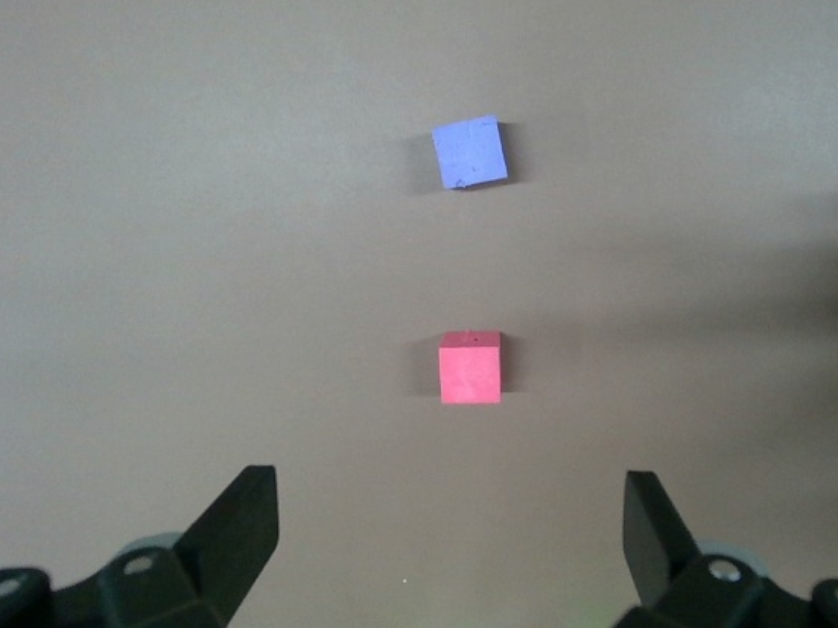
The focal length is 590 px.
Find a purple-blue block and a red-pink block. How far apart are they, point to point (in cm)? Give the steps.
Purple-blue block: pixel (469, 145), depth ≈ 55.3 cm
Red-pink block: pixel (469, 352), depth ≈ 58.7 cm
Offset across the image ≈ 19.8 cm
Depth offset = 58.7 - 55.3 = 3.4 cm
Straight-line distance = √(offset across the image² + depth offset²) = √(19.8² + 3.4²) = 20.1 cm
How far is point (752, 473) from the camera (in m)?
0.66
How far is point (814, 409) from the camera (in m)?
0.65
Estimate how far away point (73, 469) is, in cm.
68.4
